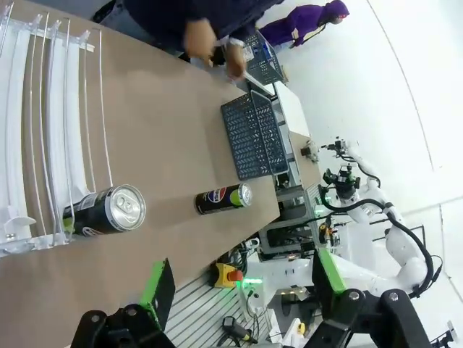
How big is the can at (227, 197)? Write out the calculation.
Physical span: about 14.6 cm
Opposite edges: (195, 204), (252, 193)
Apparent span = sqrt((252 - 195)^2 + (204 - 193)^2) = 58 px
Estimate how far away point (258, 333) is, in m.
1.027
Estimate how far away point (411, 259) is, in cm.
71.2
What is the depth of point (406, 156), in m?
3.290
